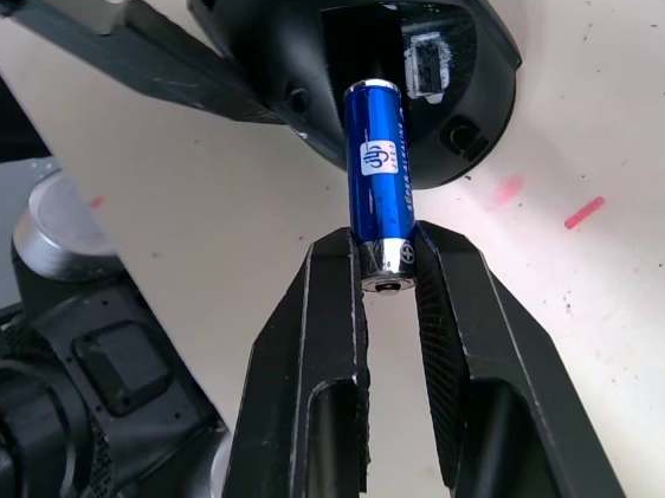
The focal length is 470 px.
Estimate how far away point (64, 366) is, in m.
0.277
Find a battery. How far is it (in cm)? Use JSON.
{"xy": [382, 222], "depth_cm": 9.5}
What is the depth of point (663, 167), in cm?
11.0
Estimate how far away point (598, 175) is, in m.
0.115
